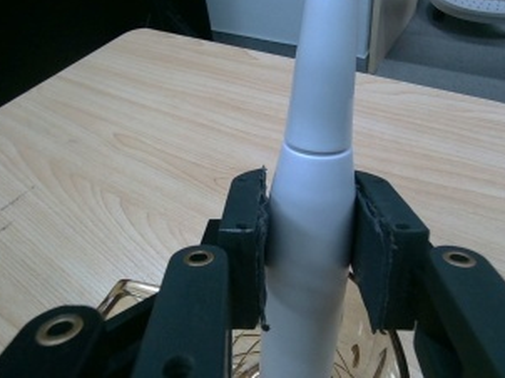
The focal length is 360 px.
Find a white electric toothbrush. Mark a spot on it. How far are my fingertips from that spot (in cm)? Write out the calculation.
Where the fingertips would meet: pixel (303, 204), depth ≈ 11.2 cm
White electric toothbrush: pixel (313, 178), depth ≈ 8.5 cm
Forward = object depth − fingertip depth = 8.5 − 11.2 = -2.7 cm
Right of the fingertips ≈ 0.0 cm
Down from the fingertips ≈ -0.8 cm
Total distance = √(forward² + right² + down²) = √((-2.7)² + 0.0² + (-0.8)²) = 2.8 cm
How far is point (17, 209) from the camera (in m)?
0.281
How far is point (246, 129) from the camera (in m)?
0.321
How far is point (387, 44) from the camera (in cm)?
142.3
